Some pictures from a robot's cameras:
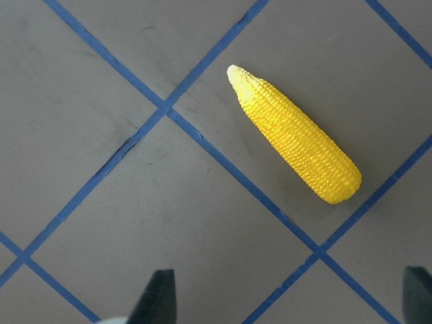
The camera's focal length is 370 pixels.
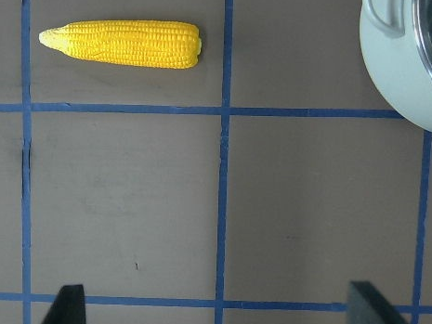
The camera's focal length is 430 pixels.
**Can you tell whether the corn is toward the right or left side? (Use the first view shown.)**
Right.

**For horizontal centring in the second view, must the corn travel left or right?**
Right.

